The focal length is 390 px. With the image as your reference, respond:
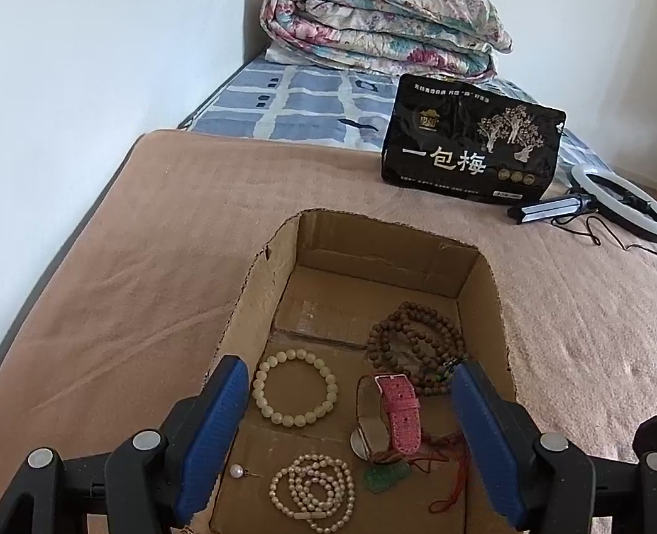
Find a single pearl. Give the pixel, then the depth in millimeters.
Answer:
(237, 470), 207 millimeters

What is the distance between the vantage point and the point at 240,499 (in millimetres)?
197

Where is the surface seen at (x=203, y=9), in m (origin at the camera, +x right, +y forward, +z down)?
(-0.250, 0.606, -0.499)

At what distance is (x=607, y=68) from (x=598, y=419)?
73.52 inches

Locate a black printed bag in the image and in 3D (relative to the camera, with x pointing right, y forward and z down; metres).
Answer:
(472, 151), at (0.184, 0.459, -0.148)

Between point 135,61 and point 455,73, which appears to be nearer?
point 135,61

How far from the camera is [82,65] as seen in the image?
313 millimetres

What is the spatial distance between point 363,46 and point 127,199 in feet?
2.81

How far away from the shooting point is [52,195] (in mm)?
318

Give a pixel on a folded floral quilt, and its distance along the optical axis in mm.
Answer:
[384,26], 945 mm

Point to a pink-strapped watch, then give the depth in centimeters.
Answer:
(397, 416), 19.7 centimeters

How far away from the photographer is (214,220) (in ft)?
1.30

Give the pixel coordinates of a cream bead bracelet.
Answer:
(294, 387)

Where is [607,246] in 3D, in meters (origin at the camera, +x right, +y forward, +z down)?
(0.415, 0.471, -0.030)

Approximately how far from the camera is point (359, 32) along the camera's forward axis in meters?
0.96

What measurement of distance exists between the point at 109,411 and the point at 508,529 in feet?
0.85

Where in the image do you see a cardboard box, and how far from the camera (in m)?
[491, 302], 0.275 m

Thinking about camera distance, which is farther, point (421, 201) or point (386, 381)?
point (421, 201)

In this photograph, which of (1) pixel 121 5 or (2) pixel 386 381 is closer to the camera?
(2) pixel 386 381

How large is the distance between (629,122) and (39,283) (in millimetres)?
2322

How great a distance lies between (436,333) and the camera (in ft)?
1.02

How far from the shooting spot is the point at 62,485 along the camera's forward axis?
0.06 metres

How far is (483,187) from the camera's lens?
48.7cm
